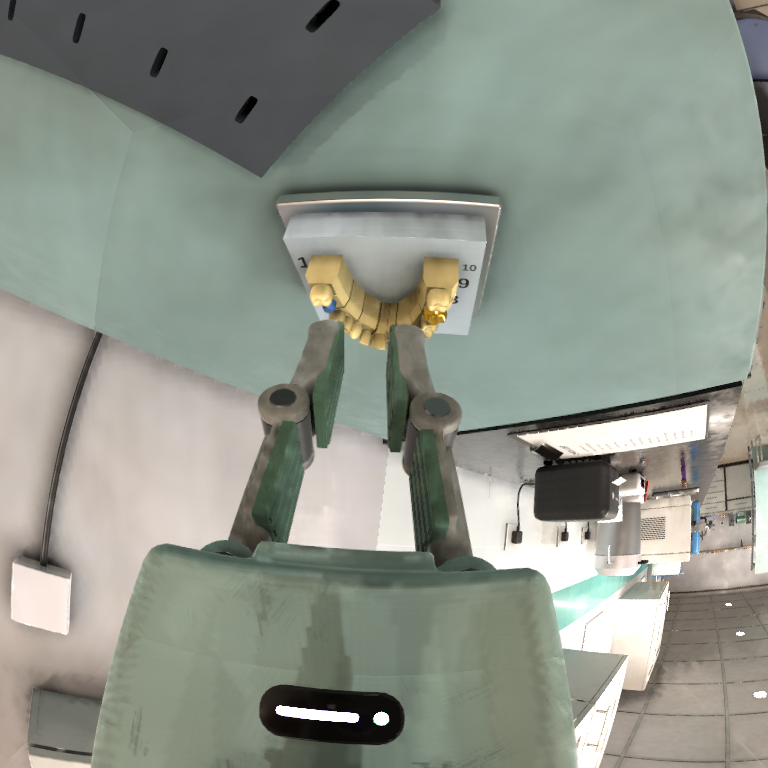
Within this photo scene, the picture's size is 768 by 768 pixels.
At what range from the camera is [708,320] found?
214 mm

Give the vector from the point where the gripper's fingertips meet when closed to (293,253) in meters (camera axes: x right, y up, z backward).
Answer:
(-0.041, 0.064, -0.048)

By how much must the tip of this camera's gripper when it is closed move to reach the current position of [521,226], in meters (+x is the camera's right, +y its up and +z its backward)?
(0.083, 0.082, -0.046)

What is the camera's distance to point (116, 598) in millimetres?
346

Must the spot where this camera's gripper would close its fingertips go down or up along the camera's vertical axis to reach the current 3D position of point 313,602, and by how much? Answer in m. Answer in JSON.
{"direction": "down", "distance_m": 0.037}

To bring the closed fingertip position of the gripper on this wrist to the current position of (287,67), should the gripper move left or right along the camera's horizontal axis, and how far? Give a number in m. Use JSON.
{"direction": "left", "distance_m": 0.028}

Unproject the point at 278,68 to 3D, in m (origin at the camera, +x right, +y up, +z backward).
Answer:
(-0.038, 0.115, -0.097)

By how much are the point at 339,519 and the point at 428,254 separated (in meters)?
0.555

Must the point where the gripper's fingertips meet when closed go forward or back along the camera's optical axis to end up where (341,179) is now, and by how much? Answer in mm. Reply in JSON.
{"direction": "forward", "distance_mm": 33}

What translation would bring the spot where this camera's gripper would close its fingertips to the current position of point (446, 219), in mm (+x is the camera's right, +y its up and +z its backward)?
(38, 75, -32)

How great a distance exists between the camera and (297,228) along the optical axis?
0.573 feet

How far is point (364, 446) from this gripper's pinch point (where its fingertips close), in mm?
579

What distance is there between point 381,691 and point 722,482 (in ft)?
24.805

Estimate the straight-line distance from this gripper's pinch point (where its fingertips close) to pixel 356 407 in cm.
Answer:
39.2

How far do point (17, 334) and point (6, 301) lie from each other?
53 millimetres

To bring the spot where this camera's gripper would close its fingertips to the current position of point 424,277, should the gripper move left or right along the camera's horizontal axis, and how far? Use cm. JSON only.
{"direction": "right", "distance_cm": 2.7}

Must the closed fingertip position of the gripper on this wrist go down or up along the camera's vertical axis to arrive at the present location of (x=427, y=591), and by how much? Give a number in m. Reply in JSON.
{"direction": "down", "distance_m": 0.037}

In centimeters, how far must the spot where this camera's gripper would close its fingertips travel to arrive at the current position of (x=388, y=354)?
1.1

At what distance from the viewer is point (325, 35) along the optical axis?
0.085m

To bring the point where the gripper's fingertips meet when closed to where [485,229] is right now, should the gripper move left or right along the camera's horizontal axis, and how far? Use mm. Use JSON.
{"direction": "right", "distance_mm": 56}
